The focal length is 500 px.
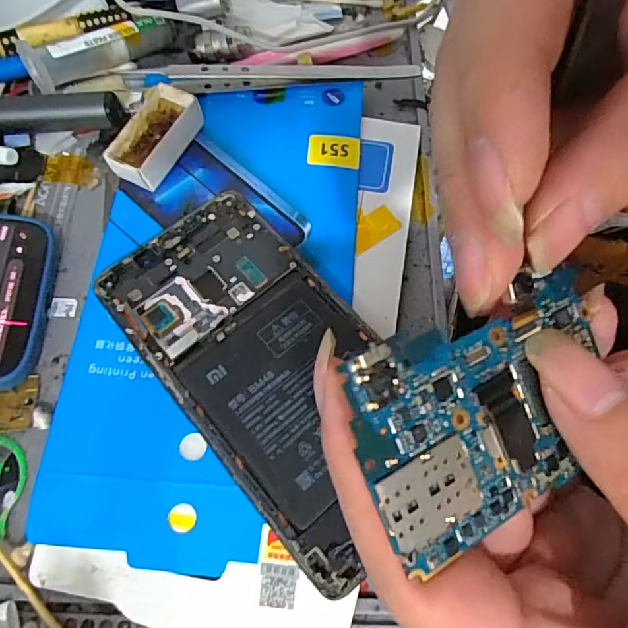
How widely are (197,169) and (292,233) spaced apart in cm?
5.9

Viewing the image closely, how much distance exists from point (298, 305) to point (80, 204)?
0.14 metres

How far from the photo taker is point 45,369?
218 mm

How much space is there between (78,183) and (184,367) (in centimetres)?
13.2

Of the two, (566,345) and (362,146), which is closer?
(566,345)

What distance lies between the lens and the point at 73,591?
17.6 cm

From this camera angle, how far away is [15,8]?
0.882 ft

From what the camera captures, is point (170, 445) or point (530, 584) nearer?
point (530, 584)

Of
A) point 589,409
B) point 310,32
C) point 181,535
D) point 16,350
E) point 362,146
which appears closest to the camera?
point 589,409

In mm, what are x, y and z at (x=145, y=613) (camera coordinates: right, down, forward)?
(-59, 104, 173)

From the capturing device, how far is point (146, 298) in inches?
8.30

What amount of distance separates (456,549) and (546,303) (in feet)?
0.19

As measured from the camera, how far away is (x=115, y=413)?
7.73 inches

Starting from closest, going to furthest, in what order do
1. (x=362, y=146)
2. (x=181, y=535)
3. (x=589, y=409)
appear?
(x=589, y=409)
(x=181, y=535)
(x=362, y=146)

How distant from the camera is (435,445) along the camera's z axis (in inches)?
4.03

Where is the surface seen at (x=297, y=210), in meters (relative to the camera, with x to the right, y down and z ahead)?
(-0.008, -0.048, 0.231)

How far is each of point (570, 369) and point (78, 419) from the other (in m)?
0.17

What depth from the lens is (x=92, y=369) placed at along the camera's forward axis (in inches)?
8.00

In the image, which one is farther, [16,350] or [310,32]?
[310,32]

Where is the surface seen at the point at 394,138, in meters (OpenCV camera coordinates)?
(0.041, -0.089, 0.253)

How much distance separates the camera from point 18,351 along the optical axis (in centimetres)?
20.9

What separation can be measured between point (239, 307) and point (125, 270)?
0.175 feet

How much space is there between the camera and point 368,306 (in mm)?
212
